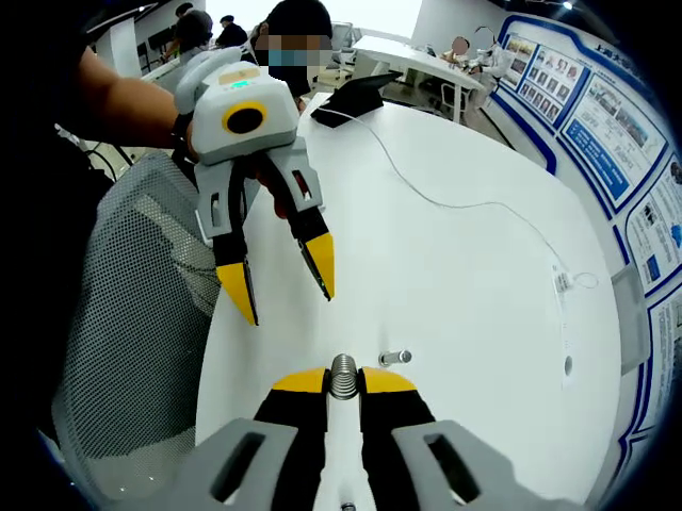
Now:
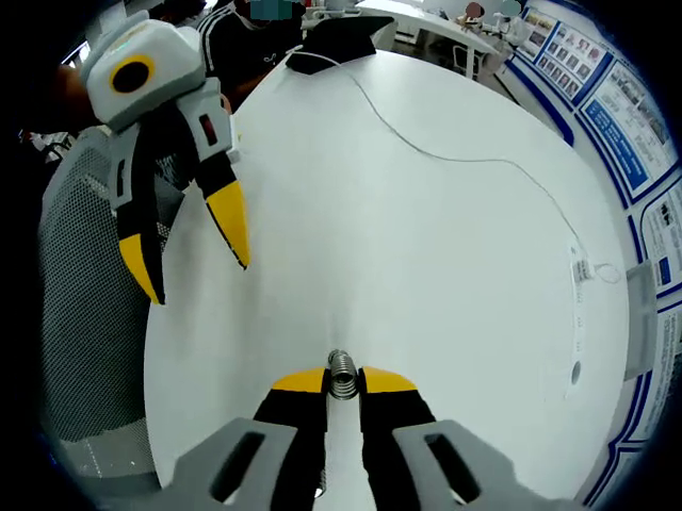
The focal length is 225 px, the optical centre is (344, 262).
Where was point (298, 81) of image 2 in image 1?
[324, 133]
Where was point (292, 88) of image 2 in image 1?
[320, 140]
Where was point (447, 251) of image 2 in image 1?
[454, 278]
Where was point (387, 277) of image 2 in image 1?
[414, 298]
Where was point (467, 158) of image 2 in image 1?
[465, 202]
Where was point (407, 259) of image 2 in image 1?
[427, 284]
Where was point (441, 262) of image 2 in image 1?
[451, 285]
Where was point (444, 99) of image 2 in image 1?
[444, 150]
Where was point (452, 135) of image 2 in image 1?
[452, 184]
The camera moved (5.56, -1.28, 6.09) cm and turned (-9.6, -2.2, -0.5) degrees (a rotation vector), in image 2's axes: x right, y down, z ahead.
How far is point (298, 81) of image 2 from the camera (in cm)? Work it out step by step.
Same point in image 1: (324, 133)
Lens distortion: too large to triangulate
Estimated depth ≈ 28.6 cm
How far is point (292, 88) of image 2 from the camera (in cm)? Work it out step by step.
Same point in image 1: (320, 140)
Lens distortion: too large to triangulate
Estimated depth ≈ 27.7 cm
